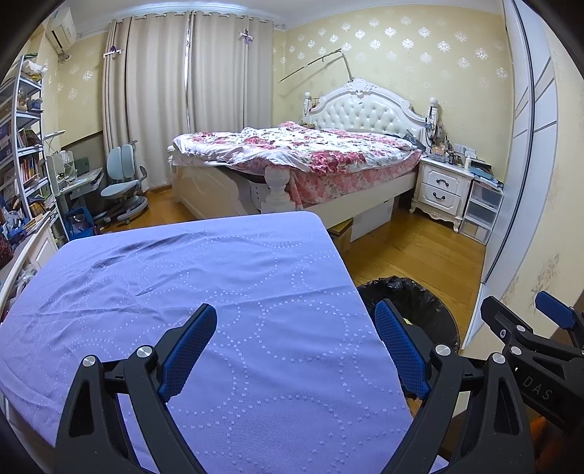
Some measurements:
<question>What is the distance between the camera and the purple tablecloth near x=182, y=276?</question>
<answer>32.1 centimeters, roughly.</answer>
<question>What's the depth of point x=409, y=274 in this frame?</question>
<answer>Depth: 121.1 centimeters.</answer>
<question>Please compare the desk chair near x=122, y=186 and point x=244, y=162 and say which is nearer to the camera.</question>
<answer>Looks like point x=244, y=162.</answer>
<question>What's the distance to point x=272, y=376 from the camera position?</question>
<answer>19.3 centimeters, roughly.</answer>
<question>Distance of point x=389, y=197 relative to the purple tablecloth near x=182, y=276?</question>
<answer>The distance is about 158.7 centimeters.</answer>
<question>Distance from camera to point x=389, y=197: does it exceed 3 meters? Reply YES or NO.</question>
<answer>NO</answer>
